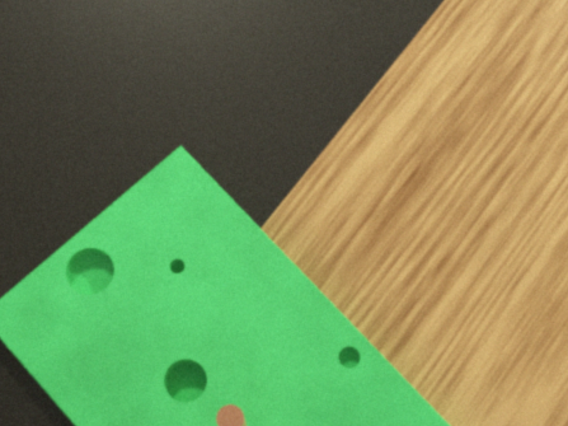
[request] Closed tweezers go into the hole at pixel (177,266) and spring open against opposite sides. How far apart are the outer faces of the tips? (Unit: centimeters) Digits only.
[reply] 0.6
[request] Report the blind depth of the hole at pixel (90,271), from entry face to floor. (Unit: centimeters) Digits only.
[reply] 0.7
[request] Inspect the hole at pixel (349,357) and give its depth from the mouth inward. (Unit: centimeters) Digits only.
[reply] 0.5
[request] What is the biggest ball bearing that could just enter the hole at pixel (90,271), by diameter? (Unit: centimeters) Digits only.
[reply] 2.0
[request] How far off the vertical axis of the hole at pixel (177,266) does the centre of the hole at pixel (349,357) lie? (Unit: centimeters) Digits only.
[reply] 8.1
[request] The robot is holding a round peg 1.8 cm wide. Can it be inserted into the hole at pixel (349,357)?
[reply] no
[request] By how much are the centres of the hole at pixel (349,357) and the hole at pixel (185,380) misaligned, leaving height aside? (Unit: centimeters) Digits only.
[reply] 6.7
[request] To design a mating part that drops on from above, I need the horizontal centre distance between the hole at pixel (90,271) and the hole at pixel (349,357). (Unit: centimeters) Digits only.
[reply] 11.3
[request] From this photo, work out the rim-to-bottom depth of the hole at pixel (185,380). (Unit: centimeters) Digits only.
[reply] 0.9
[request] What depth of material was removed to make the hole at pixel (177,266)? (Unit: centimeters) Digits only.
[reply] 0.5
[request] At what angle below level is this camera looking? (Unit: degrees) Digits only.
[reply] 73
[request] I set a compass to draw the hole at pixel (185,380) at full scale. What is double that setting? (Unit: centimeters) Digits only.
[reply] 1.7
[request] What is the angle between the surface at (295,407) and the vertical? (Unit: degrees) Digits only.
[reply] 90
